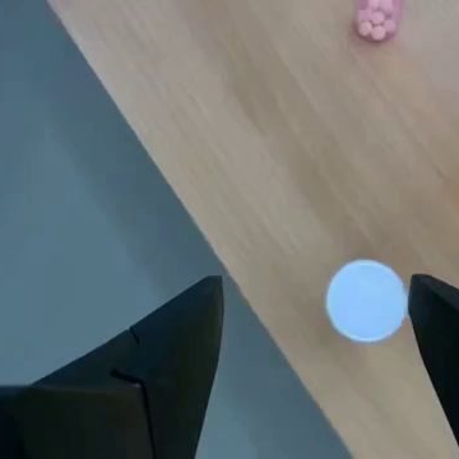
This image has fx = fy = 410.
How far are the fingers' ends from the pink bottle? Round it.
Around 16 cm, I'd say.

